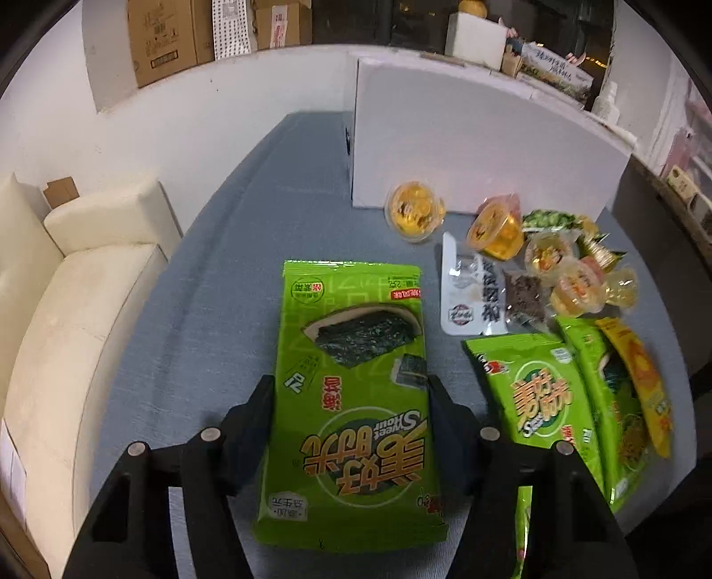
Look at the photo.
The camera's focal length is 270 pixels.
Q: Tell me whether the green seaweed packet located at (351,401) is closer to the camera than pixel (245,215).
A: Yes
Q: How distant is pixel (354,116) from the green seaweed packet located at (351,401)?
A: Roughly 168 millimetres
Q: Say the depth of pixel (390,344).
A: Roughly 118 millimetres
Q: For pixel (300,165) and pixel (181,164), which is farther from the camera?
A: Pixel (181,164)
